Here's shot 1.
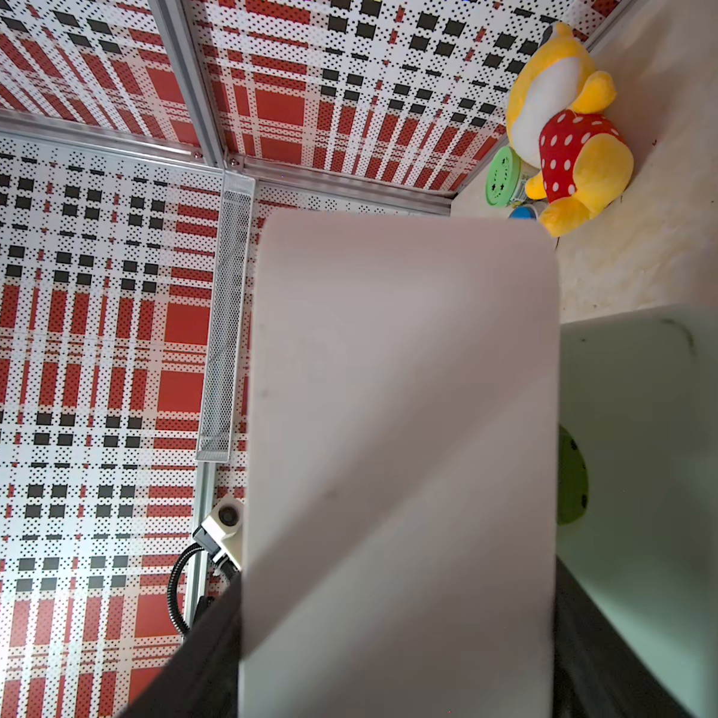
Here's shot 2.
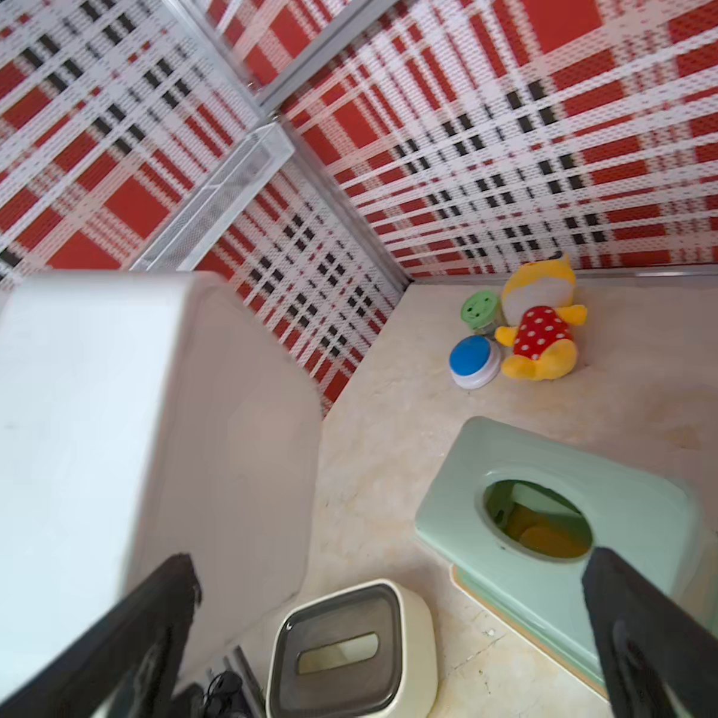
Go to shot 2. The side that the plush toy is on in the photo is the right.
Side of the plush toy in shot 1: right.
